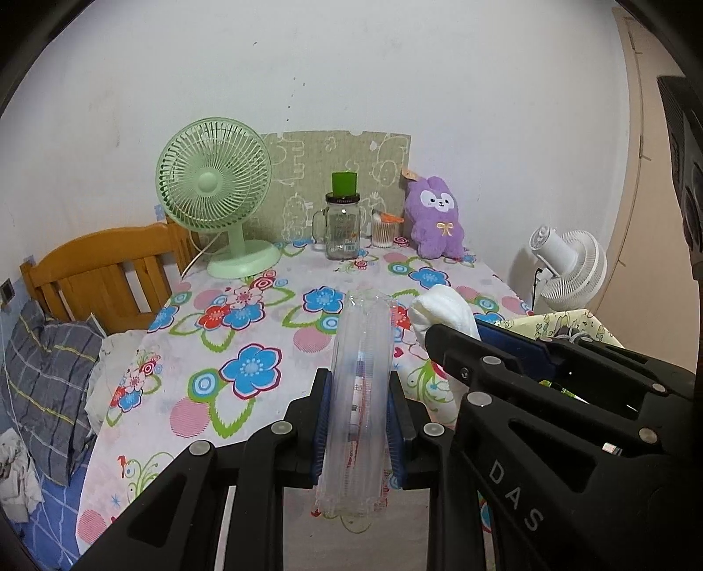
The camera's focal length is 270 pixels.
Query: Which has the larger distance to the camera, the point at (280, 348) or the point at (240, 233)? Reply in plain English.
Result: Probably the point at (240, 233).
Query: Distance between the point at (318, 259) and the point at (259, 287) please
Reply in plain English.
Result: 15.7 cm
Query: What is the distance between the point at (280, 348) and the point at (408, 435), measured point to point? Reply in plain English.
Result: ~31.5 cm
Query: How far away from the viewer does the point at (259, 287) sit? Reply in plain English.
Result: That's 49.7 cm.
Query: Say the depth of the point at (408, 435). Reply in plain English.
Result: The camera is 7.3 cm from the point at (408, 435).
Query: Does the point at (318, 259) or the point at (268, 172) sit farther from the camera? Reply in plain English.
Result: It's the point at (318, 259).
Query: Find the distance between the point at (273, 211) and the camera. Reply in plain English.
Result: Depth: 64.6 cm.
